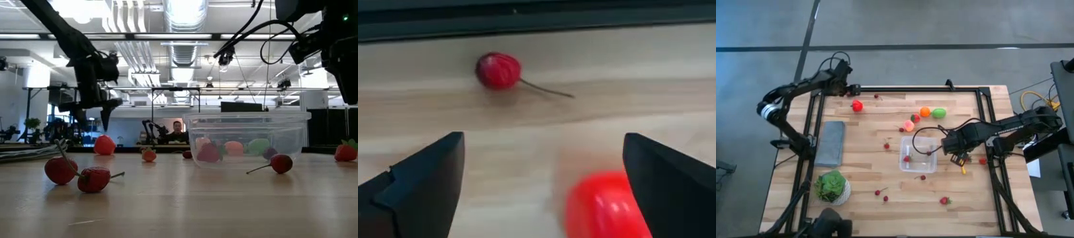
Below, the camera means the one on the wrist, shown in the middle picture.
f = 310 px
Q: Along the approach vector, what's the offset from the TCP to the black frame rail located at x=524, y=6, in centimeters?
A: Close to 6.9 cm.
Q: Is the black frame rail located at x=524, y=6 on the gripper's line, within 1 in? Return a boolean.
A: False
